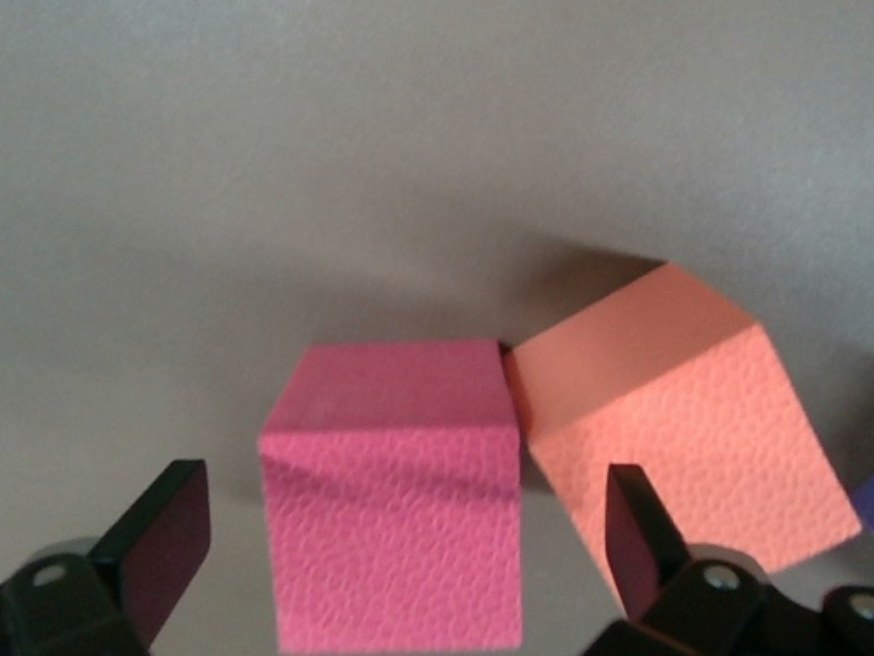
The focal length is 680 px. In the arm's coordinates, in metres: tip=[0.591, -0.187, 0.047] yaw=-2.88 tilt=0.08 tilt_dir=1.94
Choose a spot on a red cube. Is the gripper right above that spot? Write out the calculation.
Red cube: at (391, 519)
Where the gripper would land: (406, 500)
Error right in the picture ≈ -0.003 m
Error up in the picture ≈ 0.000 m
Picture right, in the arm's axes = (cos(yaw), sin(yaw)) = (cos(-2.88), sin(-2.88)) = (-0.966, -0.259)
Picture up, in the arm's axes = (-sin(yaw), cos(yaw)) = (0.259, -0.966)
Move = error right × picture right + error up × picture up = -0.003 × (-0.966, -0.259) + 0.000 × (0.259, -0.966) = (0.003, 0.001) m
Goal = tip + move = (0.591, -0.187) + (0.003, 0.001) = (0.594, -0.186) m
Distance to move = √(0.003² + 0.001²) = 0.003 m
Lined up (within 0.02 m)? 0.003 < 0.02, so yes
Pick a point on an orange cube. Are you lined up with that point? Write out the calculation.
Orange cube: at (688, 421)
Where the gripper would land: (406, 500)
Error right in the picture ≈ 0.065 m
Error up in the picture ≈ 0.023 m
Picture right, in the arm's axes = (cos(yaw), sin(yaw)) = (cos(-2.88), sin(-2.88)) = (-0.966, -0.259)
Picture up, in the arm's axes = (-sin(yaw), cos(yaw)) = (0.259, -0.966)
Move = error right × picture right + error up × picture up = 0.065 × (-0.966, -0.259) + 0.023 × (0.259, -0.966) = (-0.057, -0.039) m
Goal = tip + move = (0.591, -0.187) + (-0.057, -0.039) = (0.534, -0.226) m
Distance to move = √((-0.057)² + (-0.039)²) = 0.069 m
Lined up (within 0.02 m)? 0.069 ≥ 0.02, so no
